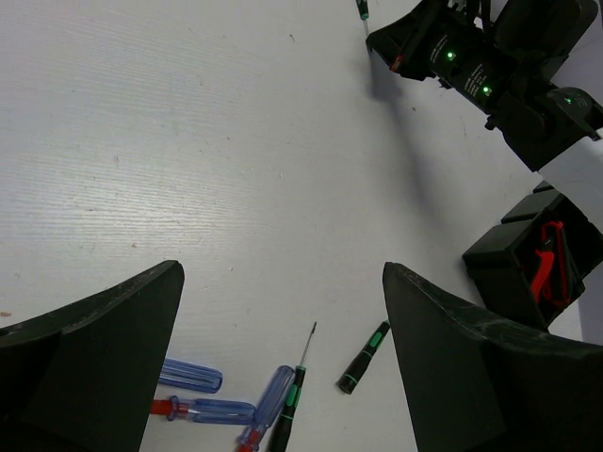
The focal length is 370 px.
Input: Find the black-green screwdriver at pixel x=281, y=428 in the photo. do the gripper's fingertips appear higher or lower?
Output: higher
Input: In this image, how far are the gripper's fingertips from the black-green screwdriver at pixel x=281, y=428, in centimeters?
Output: around 27.9 centimeters
